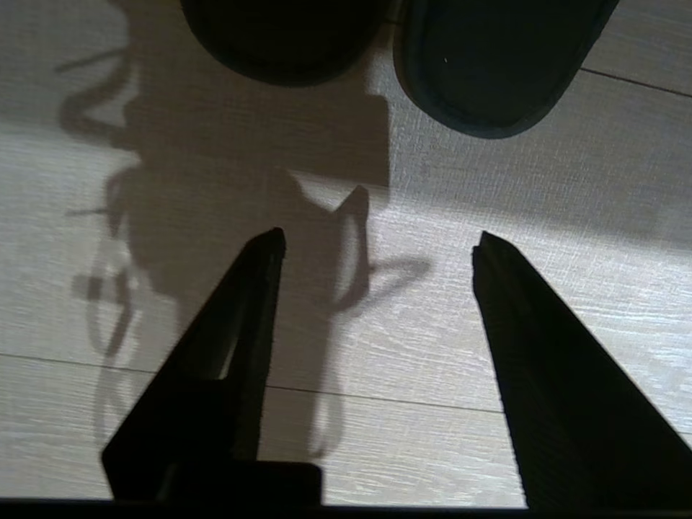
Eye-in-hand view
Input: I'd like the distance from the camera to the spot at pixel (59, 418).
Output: Around 26.0 centimetres.
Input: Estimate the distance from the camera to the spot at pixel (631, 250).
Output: 25.3 centimetres or so.
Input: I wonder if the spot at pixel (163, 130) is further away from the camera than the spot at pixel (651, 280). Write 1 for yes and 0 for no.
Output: 0
